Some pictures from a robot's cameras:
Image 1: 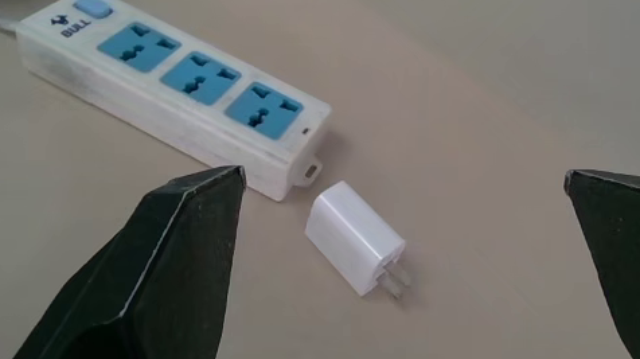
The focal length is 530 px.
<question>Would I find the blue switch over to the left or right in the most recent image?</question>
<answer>left</answer>
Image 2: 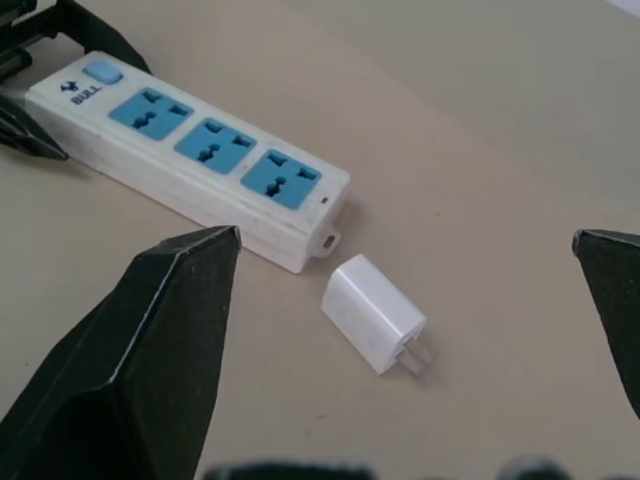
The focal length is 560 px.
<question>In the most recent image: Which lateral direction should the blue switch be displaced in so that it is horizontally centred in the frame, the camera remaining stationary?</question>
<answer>right</answer>
